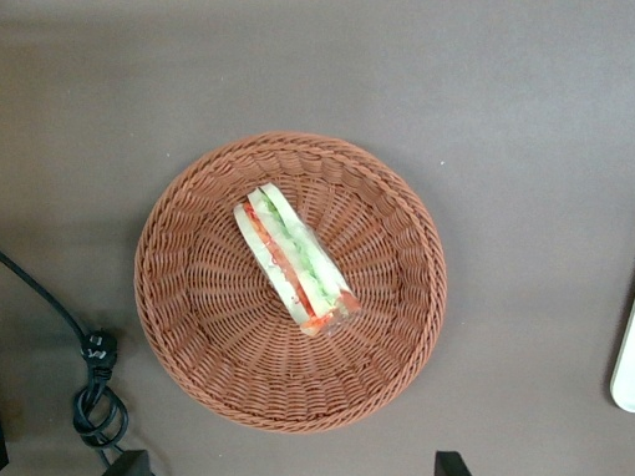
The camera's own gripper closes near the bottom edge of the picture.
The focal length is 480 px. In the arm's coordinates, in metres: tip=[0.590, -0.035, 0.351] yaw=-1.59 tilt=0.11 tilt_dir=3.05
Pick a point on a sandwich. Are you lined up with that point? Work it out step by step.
Sandwich: pixel (313, 290)
Where the gripper would land: (317, 289)
Offset right in the image ≈ -0.003 m
Offset up in the image ≈ -0.002 m
Image right, in the arm's axes = (cos(yaw), sin(yaw)) = (cos(-1.59), sin(-1.59)) = (-0.019, -1.000)
Image up, in the arm's axes = (-sin(yaw), cos(yaw)) = (1.000, -0.019)
Move = offset right × image right + offset up × image up = -0.003 × (-0.019, -1.000) + (-0.002) × (1.000, -0.019) = (-0.002, 0.003) m
Goal = tip + move = (0.590, -0.035) + (-0.002, 0.003) = (0.588, -0.032) m
Distance to move = √((-0.002)² + 0.003²) = 0.004 m
Lined up (within 0.02 m)? 0.004 < 0.02, so yes
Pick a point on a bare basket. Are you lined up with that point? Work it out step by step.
Bare basket: pixel (222, 334)
Where the gripper would land: (317, 289)
Offset right in the image ≈ -0.106 m
Offset up in the image ≈ -0.077 m
Image right, in the arm's axes = (cos(yaw), sin(yaw)) = (cos(-1.59), sin(-1.59)) = (-0.019, -1.000)
Image up, in the arm's axes = (-sin(yaw), cos(yaw)) = (1.000, -0.019)
Move = offset right × image right + offset up × image up = -0.106 × (-0.019, -1.000) + (-0.077) × (1.000, -0.019) = (-0.075, 0.107) m
Goal = tip + move = (0.590, -0.035) + (-0.075, 0.107) = (0.515, 0.072) m
Distance to move = √((-0.075)² + 0.107²) = 0.131 m
Lined up (within 0.02 m)? 0.131 ≥ 0.02, so no
